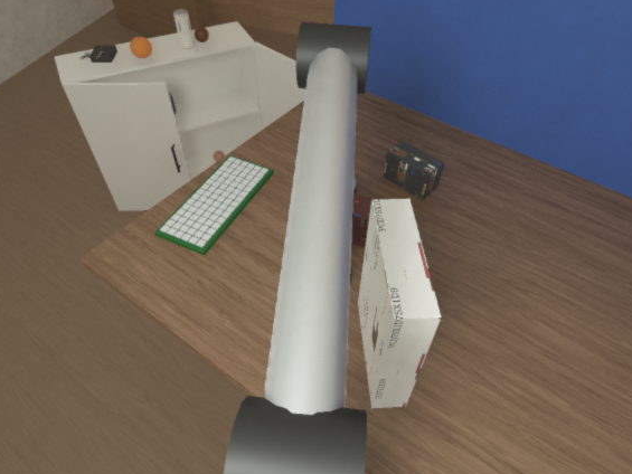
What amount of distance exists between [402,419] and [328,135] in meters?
0.527

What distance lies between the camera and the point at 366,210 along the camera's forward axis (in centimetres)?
95.5

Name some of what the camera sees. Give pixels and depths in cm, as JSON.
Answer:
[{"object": "box", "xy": [395, 303], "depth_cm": 57.1}, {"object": "keyboard", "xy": [215, 205], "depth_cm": 106.7}]

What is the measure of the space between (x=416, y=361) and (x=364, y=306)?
0.189 metres

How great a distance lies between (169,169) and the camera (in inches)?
77.61

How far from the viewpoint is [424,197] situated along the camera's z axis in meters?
1.100

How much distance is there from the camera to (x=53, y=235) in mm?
2046

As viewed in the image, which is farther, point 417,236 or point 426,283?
point 417,236

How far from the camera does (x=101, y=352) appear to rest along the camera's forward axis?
166.9cm

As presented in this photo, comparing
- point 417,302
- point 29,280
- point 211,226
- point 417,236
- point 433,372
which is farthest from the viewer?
point 29,280

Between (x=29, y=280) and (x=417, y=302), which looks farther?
(x=29, y=280)

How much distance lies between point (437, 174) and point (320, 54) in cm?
63.6

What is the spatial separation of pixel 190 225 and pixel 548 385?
0.777m

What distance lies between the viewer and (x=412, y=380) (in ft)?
2.275

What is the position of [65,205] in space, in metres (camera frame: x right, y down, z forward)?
(-1.162, -0.147, 2.171)

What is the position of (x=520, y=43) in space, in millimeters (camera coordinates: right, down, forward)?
(475, -449, 1068)

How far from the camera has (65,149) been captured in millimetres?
2447

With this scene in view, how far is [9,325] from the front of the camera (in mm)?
1742
